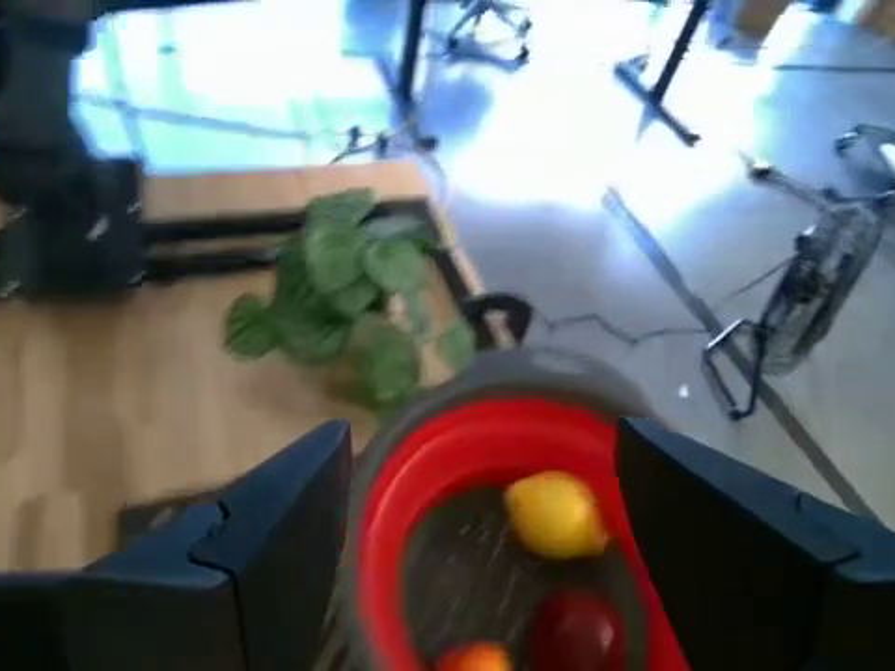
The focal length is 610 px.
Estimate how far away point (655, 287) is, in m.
2.147
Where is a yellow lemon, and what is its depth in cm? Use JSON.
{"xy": [550, 500], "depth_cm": 32.2}
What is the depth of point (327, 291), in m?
0.492
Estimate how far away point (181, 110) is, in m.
2.342
